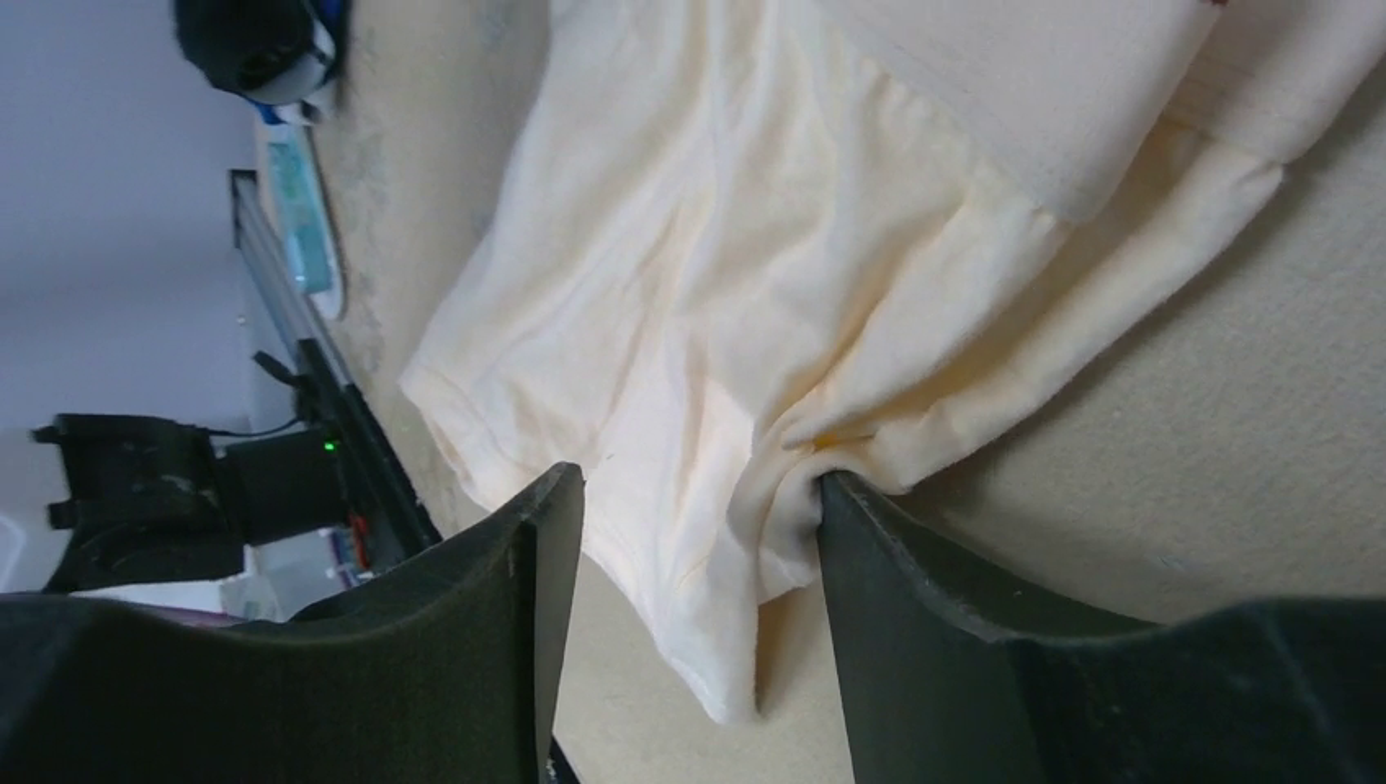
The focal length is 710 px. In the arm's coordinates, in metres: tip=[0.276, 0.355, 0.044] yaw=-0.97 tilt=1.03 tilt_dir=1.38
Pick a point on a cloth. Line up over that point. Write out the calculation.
Cloth: at (786, 289)
Where the gripper would land: (757, 459)
Error right in the picture: about 0.008 m
Error up in the picture: about 0.038 m
Picture right, in the arm's axes = (cos(yaw), sin(yaw)) = (cos(-0.97), sin(-0.97)) = (0.565, -0.825)
Picture up, in the arm's axes = (-sin(yaw), cos(yaw)) = (0.825, 0.565)
Move = error right * picture right + error up * picture up = 0.008 * (0.565, -0.825) + 0.038 * (0.825, 0.565) = (0.036, 0.015) m
Target = tip + move = (0.276, 0.355) + (0.036, 0.015) = (0.312, 0.370) m
Length of the move = sqrt(0.036^2 + 0.015^2) = 0.039 m
Already lined up (within 0.02 m)? 0.039 >= 0.02, so no
